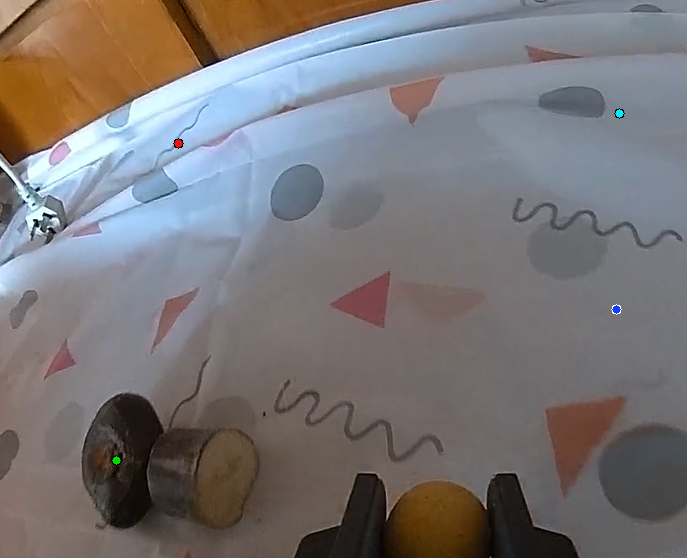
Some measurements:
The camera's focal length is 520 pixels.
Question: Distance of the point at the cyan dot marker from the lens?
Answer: 19.7 cm.

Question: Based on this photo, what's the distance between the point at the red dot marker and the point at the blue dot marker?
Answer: 30.7 cm.

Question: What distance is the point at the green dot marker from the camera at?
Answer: 16.9 cm.

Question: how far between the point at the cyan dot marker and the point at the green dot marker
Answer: 24.5 cm.

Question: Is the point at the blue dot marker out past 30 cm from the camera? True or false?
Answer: False.

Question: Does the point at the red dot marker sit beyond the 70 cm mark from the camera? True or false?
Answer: False.

